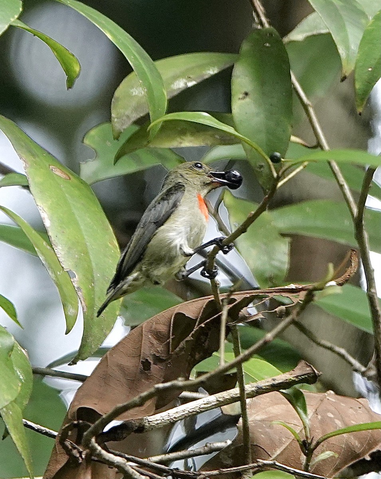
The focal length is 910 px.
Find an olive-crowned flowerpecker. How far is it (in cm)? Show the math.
Position in the image: (168, 229)
Endpoints: (98, 315), (211, 171)
Size in pixels = √((211 − 98)² + (315 − 171)²) = 183 px
True size ≈ 9.3 cm
Depth = focal length × true size / size in pixels = 910 × 9.3 / 183 = 46.2 cm
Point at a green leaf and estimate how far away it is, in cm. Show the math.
Position in the image: (263, 98)
Endpoints: (260, 28), (265, 191)
Size in pixels = √((265 − 260)² + (191 − 28)²) = 163 px
True size ≈ 6.4 cm
Depth = focal length × true size / size in pixels = 910 × 6.4 / 163 = 35.7 cm
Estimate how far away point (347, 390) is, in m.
0.514
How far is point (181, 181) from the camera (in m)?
0.483
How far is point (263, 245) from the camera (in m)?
0.425
